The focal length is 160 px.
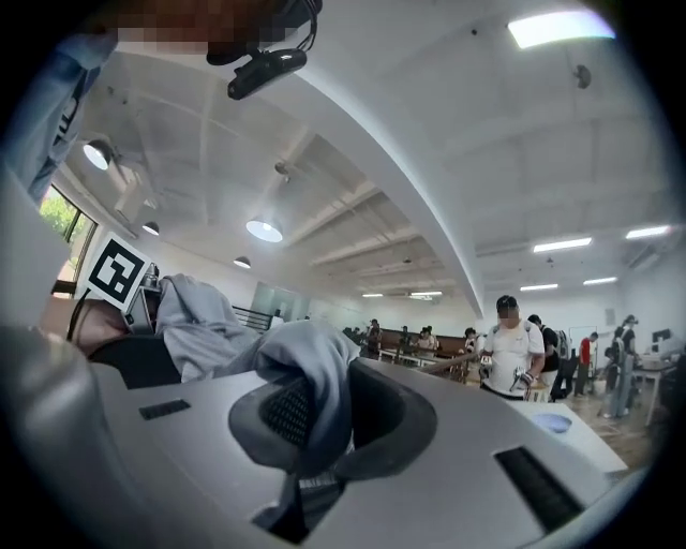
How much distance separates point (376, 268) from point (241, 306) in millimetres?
5164

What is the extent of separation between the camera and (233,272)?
511.8 centimetres

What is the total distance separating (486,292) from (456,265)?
15.648 ft

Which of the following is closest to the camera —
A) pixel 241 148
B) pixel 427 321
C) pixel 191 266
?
pixel 241 148

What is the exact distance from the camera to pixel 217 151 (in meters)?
2.140

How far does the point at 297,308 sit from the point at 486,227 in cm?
691.8

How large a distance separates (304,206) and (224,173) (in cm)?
197.7

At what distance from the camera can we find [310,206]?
3.650 metres

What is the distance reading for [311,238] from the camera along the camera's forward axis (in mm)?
5178

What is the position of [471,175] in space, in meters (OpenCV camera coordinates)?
(2.120, -1.646, 1.960)

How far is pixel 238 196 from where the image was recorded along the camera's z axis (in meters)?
3.413

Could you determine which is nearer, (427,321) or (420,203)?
(420,203)

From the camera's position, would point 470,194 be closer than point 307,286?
Yes

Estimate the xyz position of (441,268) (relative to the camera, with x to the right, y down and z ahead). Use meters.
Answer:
(3.154, -0.235, 4.627)

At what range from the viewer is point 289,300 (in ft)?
21.478

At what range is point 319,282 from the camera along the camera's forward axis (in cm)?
721.3

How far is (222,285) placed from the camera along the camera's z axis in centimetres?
487.0
